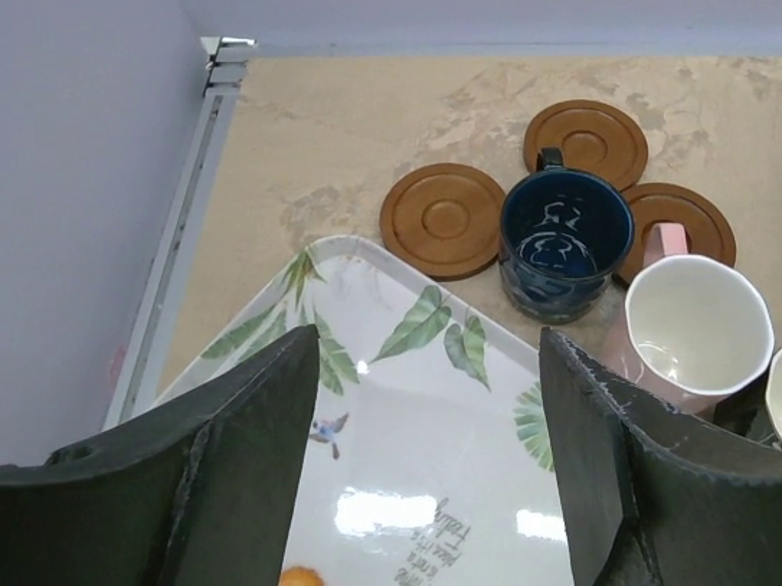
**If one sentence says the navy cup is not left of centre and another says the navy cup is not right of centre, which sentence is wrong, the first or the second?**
The second.

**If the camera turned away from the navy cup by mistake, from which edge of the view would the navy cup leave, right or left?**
Right.

